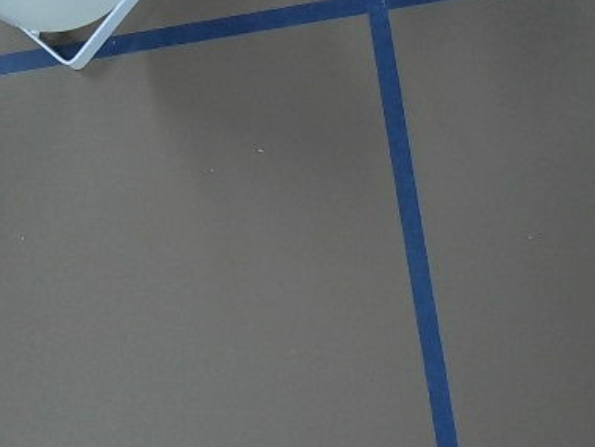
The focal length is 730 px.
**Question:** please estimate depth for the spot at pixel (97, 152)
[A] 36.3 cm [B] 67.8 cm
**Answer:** A

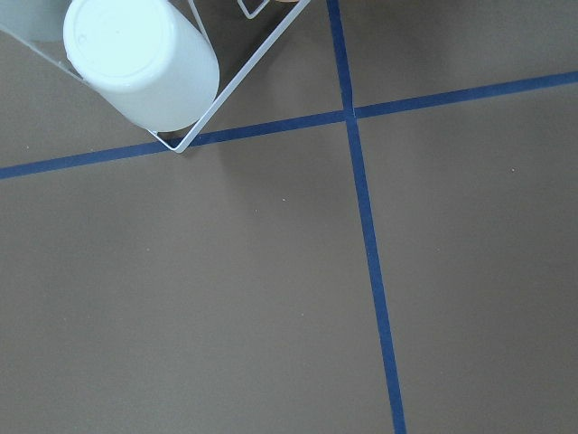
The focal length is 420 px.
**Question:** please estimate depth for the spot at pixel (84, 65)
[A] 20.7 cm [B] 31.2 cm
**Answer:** A

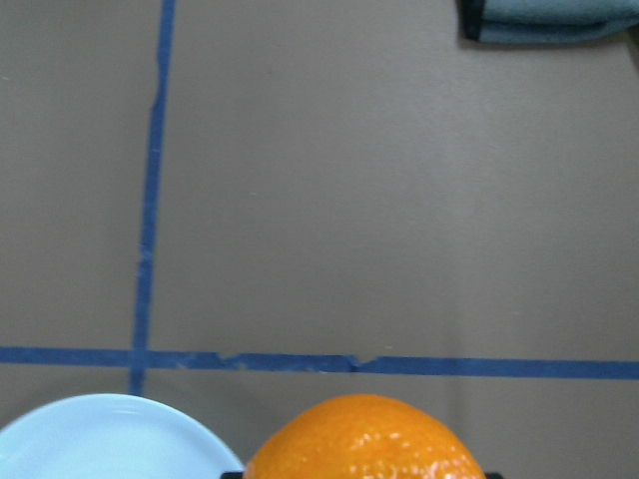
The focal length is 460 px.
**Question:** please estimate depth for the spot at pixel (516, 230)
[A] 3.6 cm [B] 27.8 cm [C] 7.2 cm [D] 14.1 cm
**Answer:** B

